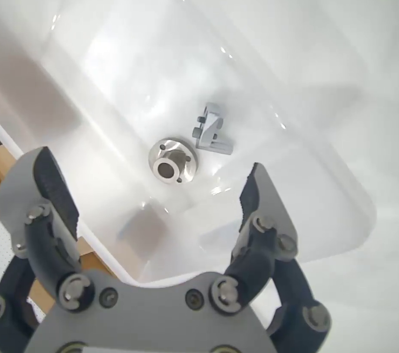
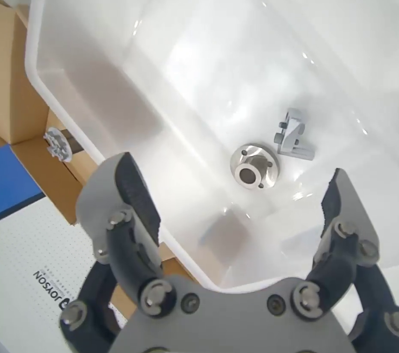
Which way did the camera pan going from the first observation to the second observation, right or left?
Left

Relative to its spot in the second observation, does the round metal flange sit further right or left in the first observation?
Left

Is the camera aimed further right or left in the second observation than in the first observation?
Left

